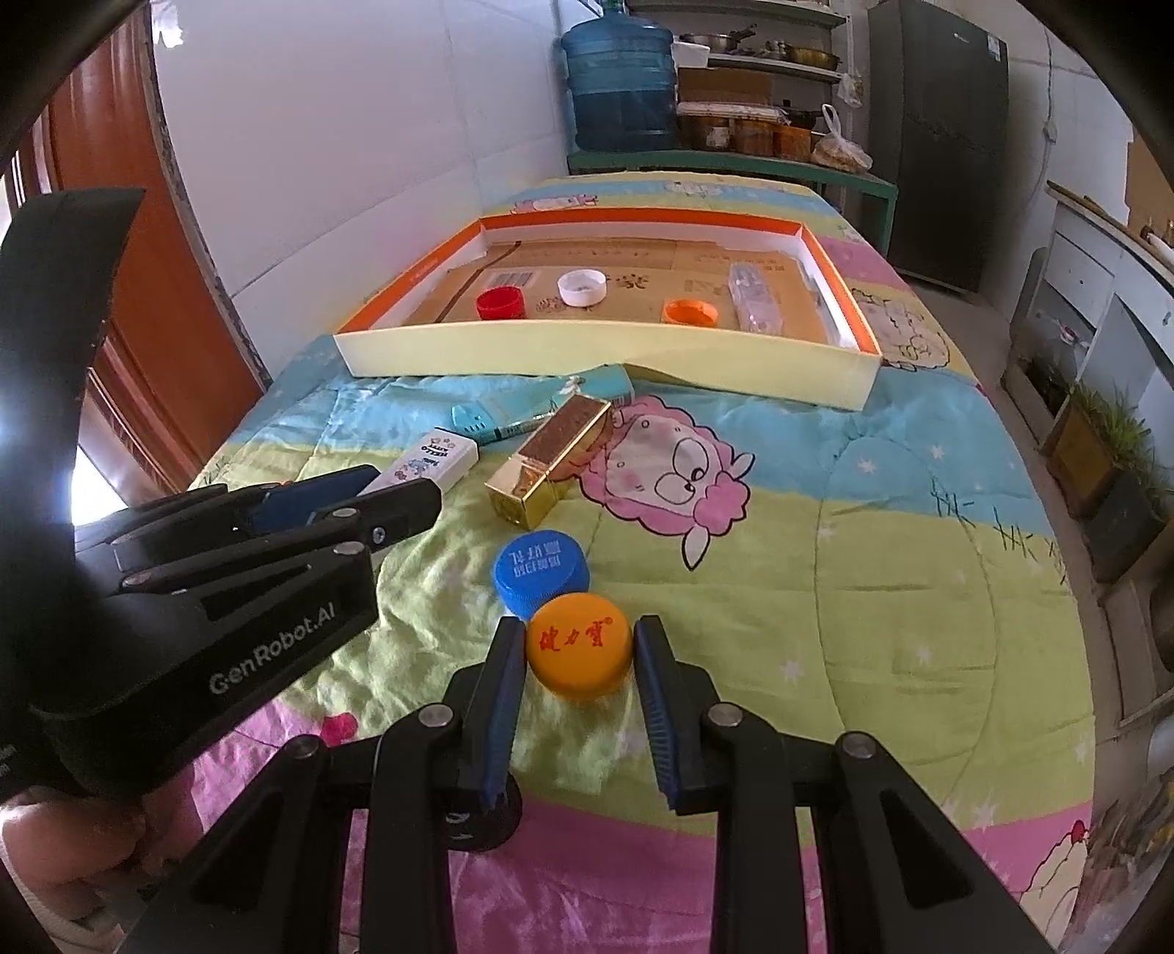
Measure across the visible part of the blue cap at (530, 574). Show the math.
Physical size ~ 3.0 cm
Opposite edges: (497, 591), (581, 549)
Size in the image = sqrt((581 - 497)**2 + (591 - 549)**2) = 94 px
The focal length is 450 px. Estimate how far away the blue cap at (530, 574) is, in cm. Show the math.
Distance = focal length * physical size / size in the image = 450 * 3.0 / 94 = 14.4 cm
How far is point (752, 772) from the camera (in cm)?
6.1
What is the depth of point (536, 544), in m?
0.15
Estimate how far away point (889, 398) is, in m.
0.20
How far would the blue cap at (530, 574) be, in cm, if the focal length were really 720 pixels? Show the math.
Distance = focal length * physical size / size in the image = 720 * 3.0 / 94 = 23.0 cm
